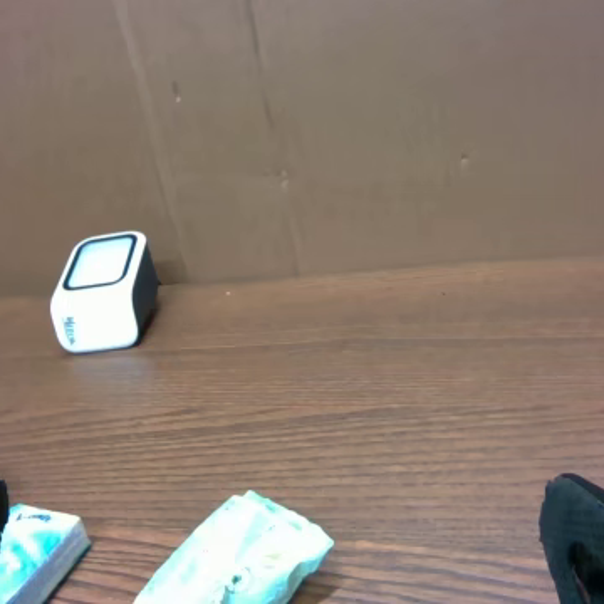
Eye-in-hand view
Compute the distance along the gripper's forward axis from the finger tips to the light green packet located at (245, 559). About 0.117 m, forward only.
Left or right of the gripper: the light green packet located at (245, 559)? Left!
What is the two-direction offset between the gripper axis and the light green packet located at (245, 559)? Shift 0.019 m left and 0.155 m down.
